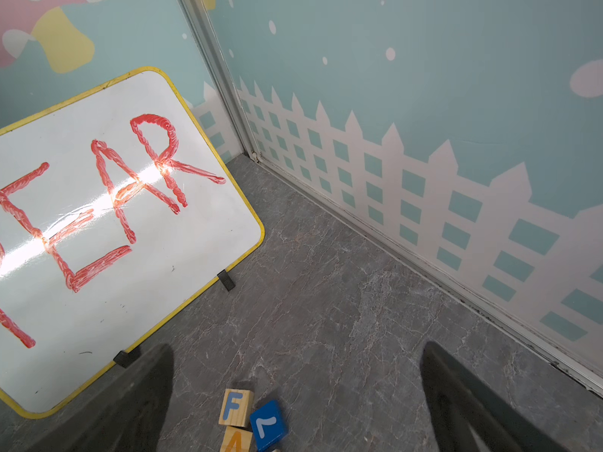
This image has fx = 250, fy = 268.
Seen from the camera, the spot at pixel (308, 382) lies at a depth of 29.0 cm.
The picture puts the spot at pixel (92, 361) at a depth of 32.1 cm.
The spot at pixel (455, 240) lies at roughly 32.2 cm from the camera.
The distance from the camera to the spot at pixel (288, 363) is 30.7 cm.
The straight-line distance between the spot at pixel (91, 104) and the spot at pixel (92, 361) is 30.4 cm.
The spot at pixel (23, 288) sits 29.0 cm from the camera.
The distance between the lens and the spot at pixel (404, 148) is 29.4 cm.
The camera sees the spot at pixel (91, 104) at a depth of 31.1 cm.
